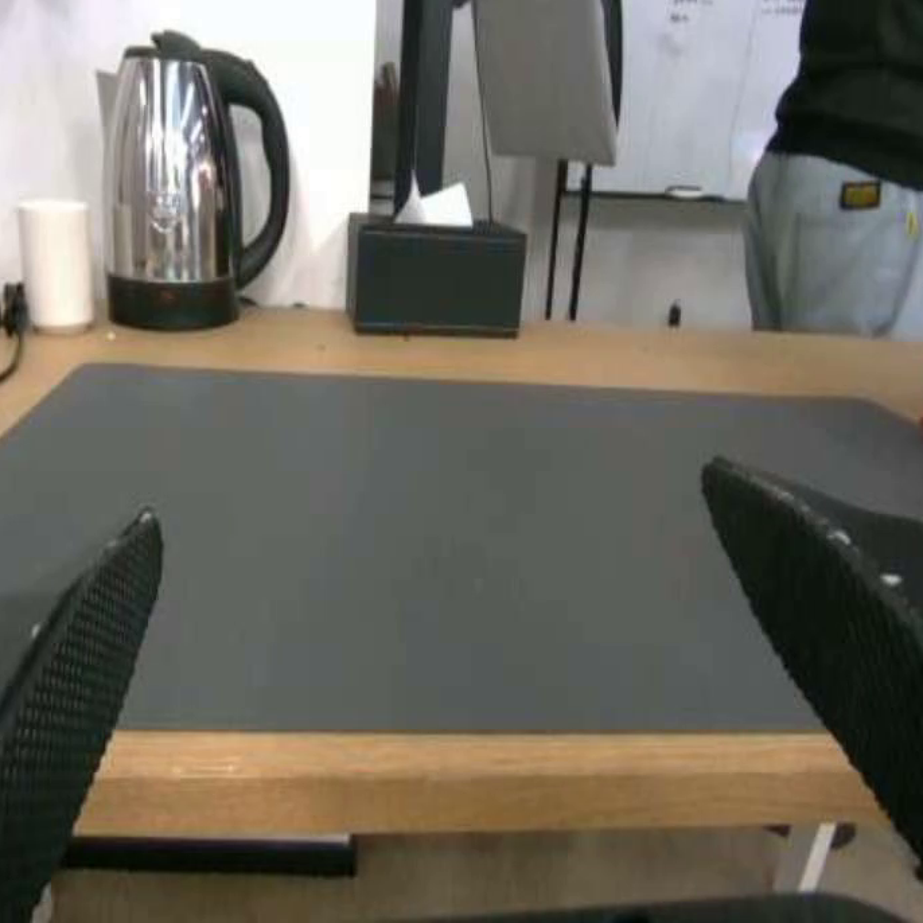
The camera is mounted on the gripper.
Question: Is the kettle more than 0.08 meters wide, edge to edge?
Answer: yes

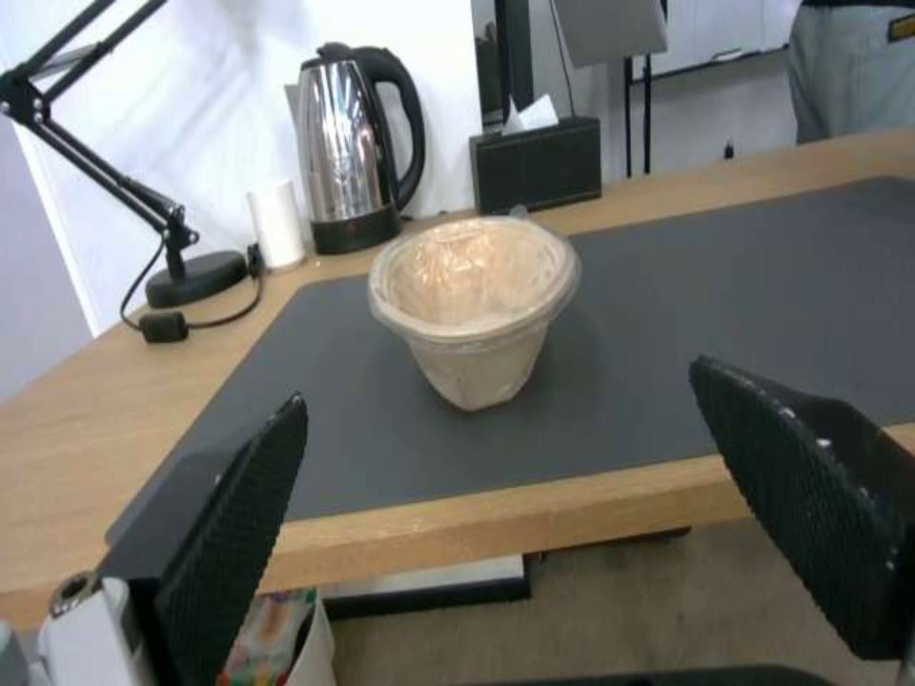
Question: Is the steel kettle more than 0.1 meters wide, edge to edge?
Answer: yes

